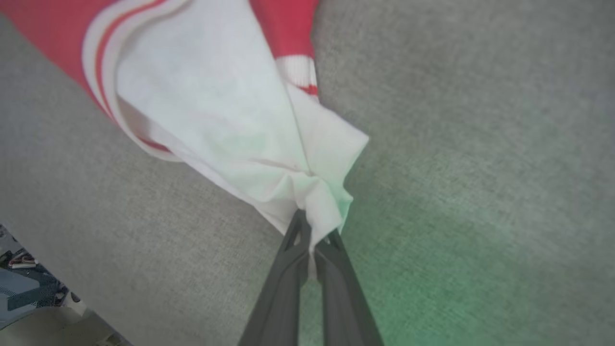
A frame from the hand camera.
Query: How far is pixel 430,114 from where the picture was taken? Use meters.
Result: 0.101 m.
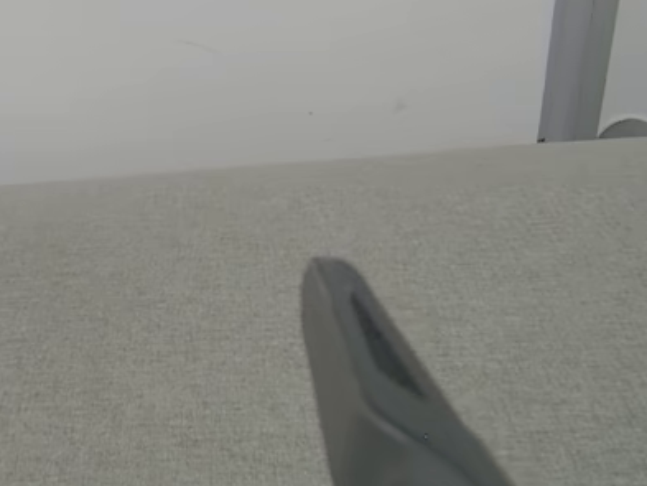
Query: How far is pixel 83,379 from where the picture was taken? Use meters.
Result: 0.308 m.
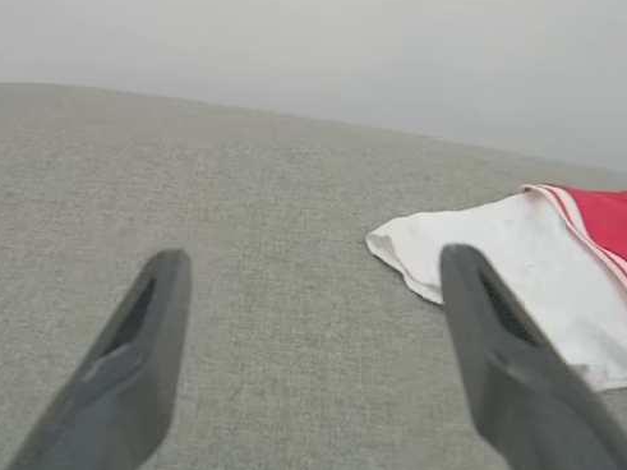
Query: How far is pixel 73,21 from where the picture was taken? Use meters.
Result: 0.526 m.
